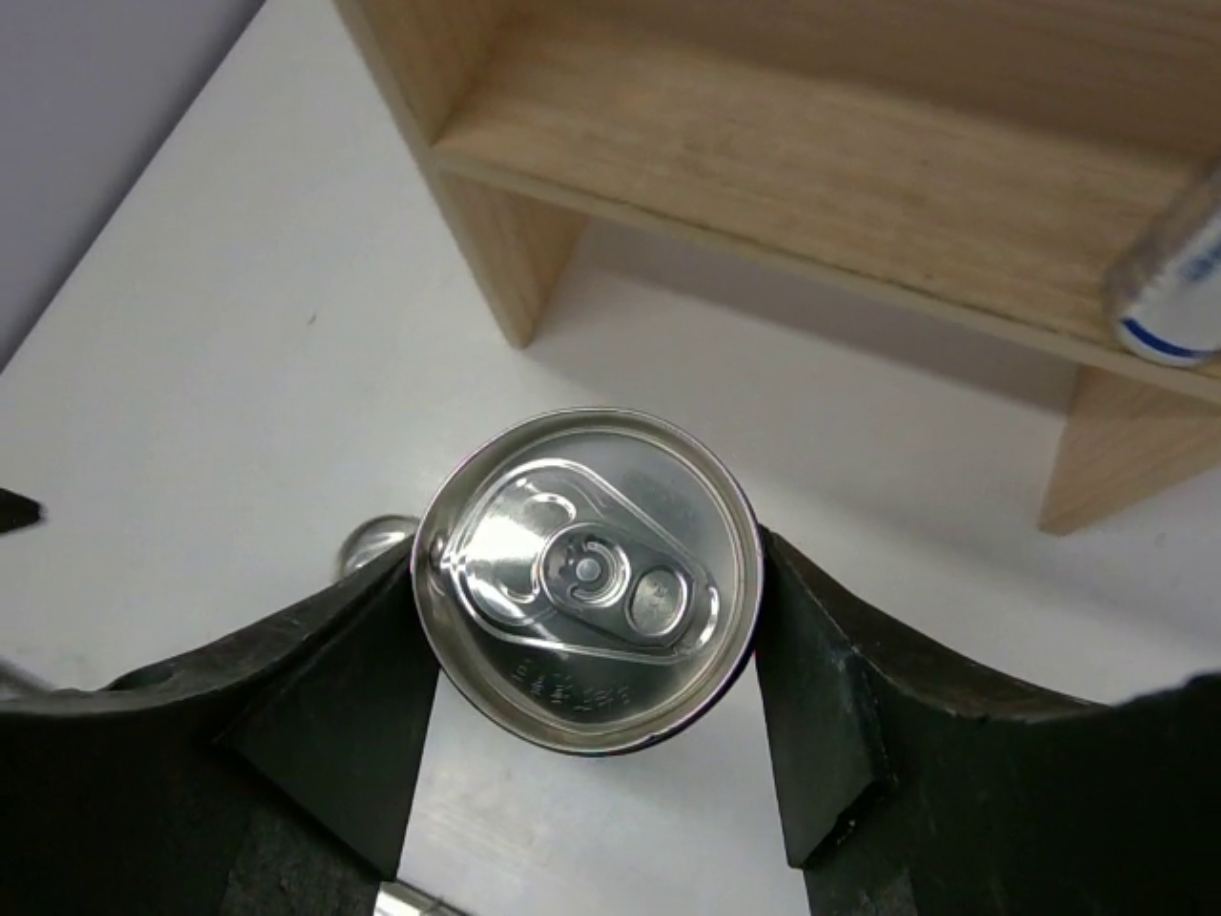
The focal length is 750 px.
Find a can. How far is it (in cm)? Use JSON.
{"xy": [586, 554], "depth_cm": 11.6}
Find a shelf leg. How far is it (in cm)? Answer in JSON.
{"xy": [1134, 439], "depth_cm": 39.1}
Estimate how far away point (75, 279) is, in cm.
61.2
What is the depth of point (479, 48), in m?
0.359
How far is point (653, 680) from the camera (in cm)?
11.1
